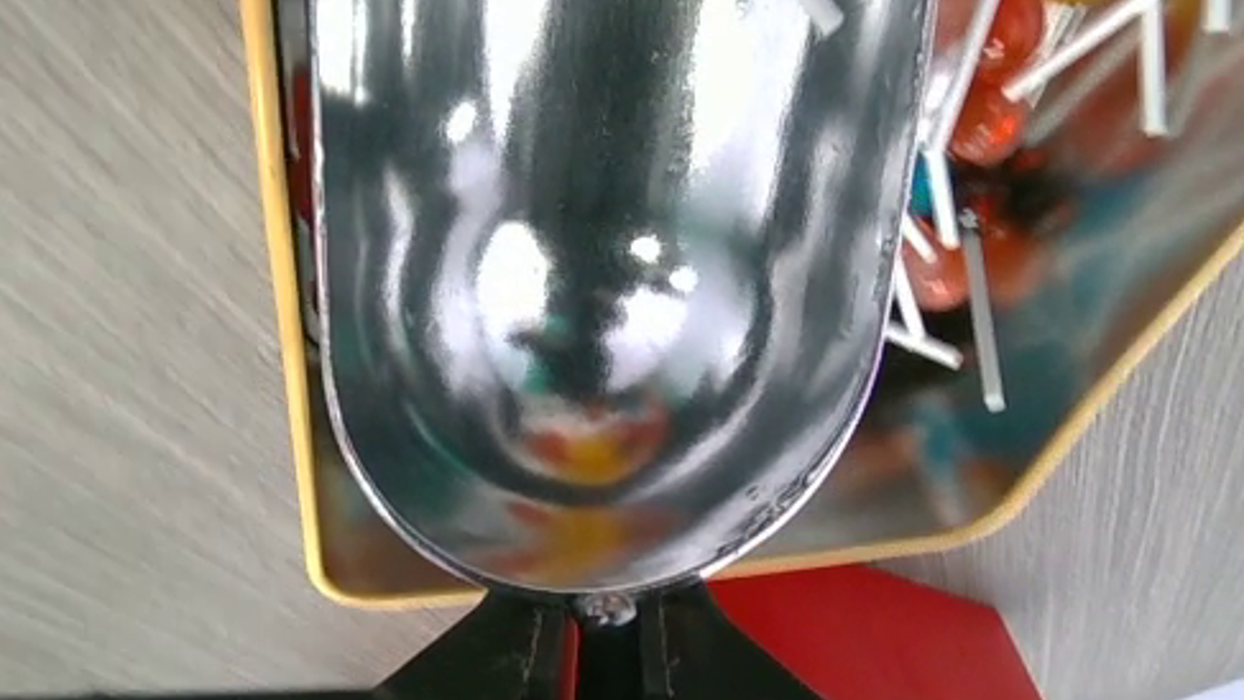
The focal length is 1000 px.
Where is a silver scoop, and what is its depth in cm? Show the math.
Location: (611, 187)
Edge pixels: (319, 198), (889, 270)
Apparent size = √((889 - 319)² + (270 - 198)²) = 575 px
Actual size ≈ 6.4 cm
Distance from the camera = focal length × actual size / apparent size = 1000 × 6.4 / 575 = 11.1 cm
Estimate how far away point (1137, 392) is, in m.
0.254
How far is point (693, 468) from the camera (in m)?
0.118
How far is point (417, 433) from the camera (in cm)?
11.2
